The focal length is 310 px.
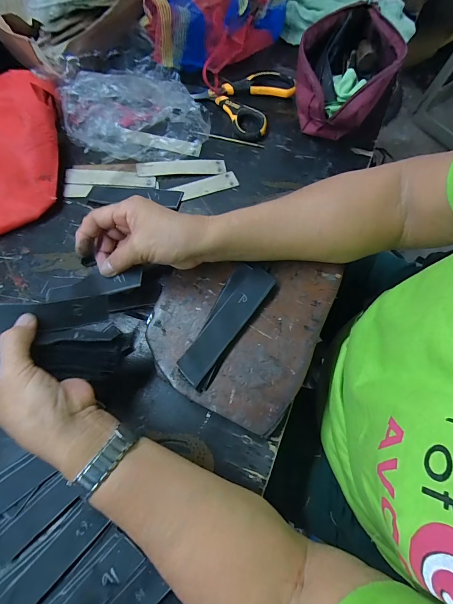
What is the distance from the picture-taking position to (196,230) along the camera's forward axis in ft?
0.972

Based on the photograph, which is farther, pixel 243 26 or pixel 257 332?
pixel 243 26

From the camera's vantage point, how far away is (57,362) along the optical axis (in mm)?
265

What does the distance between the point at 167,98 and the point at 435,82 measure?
1.353m

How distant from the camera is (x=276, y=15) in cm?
49.0

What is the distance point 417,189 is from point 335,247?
8.8cm

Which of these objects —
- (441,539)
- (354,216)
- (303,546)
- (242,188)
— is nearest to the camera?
(441,539)

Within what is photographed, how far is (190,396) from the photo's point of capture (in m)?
0.308

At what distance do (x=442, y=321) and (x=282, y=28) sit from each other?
1.753 ft

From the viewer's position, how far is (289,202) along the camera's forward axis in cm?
31.0

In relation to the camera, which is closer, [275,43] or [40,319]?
[40,319]

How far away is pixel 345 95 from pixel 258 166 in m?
0.136

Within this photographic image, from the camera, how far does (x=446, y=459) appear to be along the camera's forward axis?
0.599ft

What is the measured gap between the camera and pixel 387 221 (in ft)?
0.993

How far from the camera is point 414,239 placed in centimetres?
31.4

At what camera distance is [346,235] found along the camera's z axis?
0.304 metres

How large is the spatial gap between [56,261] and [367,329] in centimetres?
37.0

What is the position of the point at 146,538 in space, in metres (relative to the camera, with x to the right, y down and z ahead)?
(-0.057, 0.170, 0.225)

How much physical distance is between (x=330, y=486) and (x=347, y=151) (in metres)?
0.430

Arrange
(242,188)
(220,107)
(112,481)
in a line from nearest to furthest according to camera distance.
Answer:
(112,481)
(242,188)
(220,107)

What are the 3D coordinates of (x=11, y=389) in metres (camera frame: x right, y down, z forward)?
(-0.153, 0.062, 0.222)

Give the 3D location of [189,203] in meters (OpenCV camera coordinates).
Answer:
(-0.049, -0.129, 0.410)

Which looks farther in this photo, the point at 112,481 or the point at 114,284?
the point at 114,284
